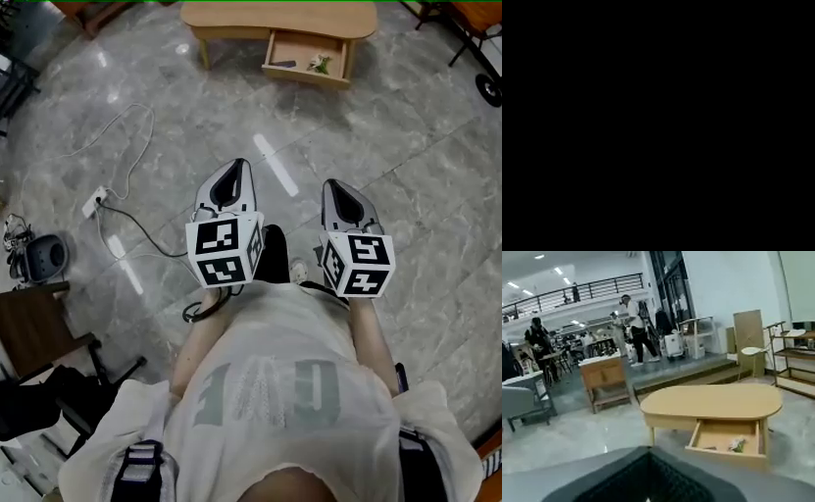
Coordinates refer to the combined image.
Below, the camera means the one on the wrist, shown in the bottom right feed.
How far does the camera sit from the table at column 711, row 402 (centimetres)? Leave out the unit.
116.1
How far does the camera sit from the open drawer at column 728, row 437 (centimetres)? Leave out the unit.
96.6
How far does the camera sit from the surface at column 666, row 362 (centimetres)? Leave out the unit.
349.1
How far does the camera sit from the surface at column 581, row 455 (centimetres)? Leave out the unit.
160.1
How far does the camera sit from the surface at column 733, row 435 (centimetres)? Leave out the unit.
96.6
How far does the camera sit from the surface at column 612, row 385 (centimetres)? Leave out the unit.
273.7
